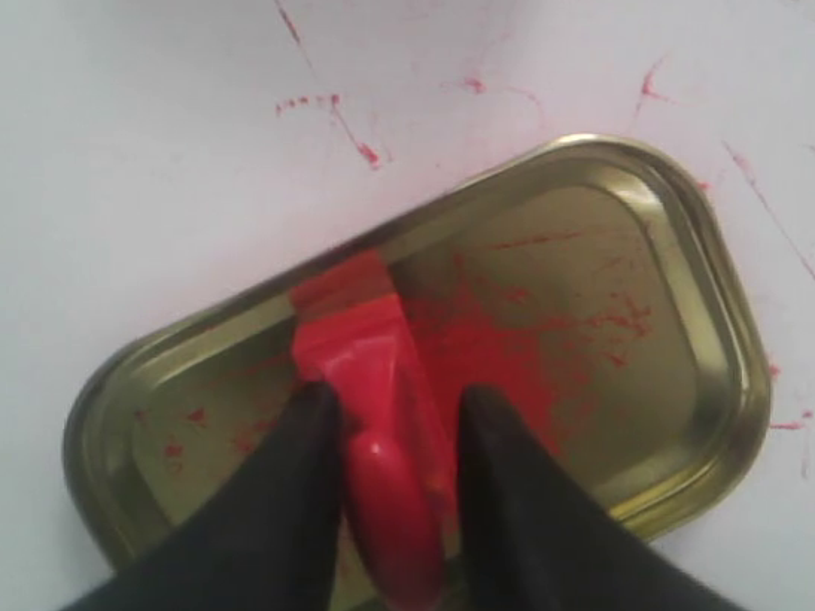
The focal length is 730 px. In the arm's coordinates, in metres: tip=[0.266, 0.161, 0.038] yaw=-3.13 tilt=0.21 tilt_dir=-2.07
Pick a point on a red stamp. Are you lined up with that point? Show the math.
Red stamp: at (362, 355)
Going straight down, the gripper lands at: (393, 474)
Error right in the picture ≈ -0.005 m
Error up in the picture ≈ 0.017 m
Picture right, in the arm's axes = (cos(yaw), sin(yaw)) = (cos(-3.13), sin(-3.13)) = (-1.000, -0.012)
Picture up, in the arm's axes = (-sin(yaw), cos(yaw)) = (0.012, -1.000)
Move = error right × picture right + error up × picture up = -0.005 × (-1.000, -0.012) + 0.017 × (0.012, -1.000) = (0.005, -0.017) m
Target = tip + move = (0.266, 0.161) + (0.005, -0.017) = (0.271, 0.144) m
Length of the move = √(0.005² + (-0.017)²) = 0.018 m
Lined up (within 0.02 m)? 0.018 < 0.02, so yes
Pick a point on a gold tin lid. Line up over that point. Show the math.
Gold tin lid: at (638, 294)
Going straight down, the gripper lands at: (393, 474)
Error right in the picture ≈ 0.056 m
Error up in the picture ≈ 0.023 m
Picture right, in the arm's axes = (cos(yaw), sin(yaw)) = (cos(-3.13), sin(-3.13)) = (-1.000, -0.012)
Picture up, in the arm's axes = (-sin(yaw), cos(yaw)) = (0.012, -1.000)
Move = error right × picture right + error up × picture up = 0.056 × (-1.000, -0.012) + 0.023 × (0.012, -1.000) = (-0.056, -0.024) m
Target = tip + move = (0.266, 0.161) + (-0.056, -0.024) = (0.210, 0.137) m
Length of the move = √((-0.056)² + (-0.024)²) = 0.061 m
Lined up before moving (within 0.02 m)? 0.061 ≥ 0.02, so no
